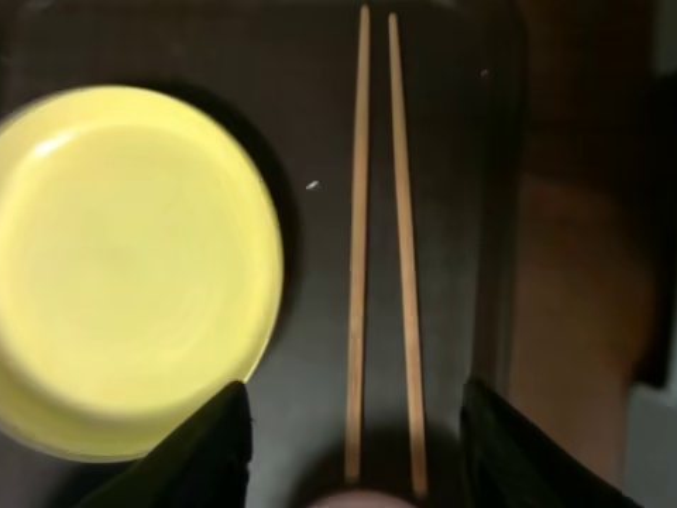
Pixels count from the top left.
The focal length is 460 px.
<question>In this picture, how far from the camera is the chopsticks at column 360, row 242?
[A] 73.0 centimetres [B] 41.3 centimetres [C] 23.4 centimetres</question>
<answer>C</answer>
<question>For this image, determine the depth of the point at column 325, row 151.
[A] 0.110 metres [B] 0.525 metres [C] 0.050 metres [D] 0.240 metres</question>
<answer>D</answer>
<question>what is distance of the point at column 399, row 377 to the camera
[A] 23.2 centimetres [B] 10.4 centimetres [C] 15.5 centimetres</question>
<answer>A</answer>
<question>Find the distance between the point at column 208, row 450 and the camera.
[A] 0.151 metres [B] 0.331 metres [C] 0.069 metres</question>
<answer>C</answer>
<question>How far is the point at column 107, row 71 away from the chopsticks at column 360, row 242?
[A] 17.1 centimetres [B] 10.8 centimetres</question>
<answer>A</answer>
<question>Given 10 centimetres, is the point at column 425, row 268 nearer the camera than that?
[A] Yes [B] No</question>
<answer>B</answer>
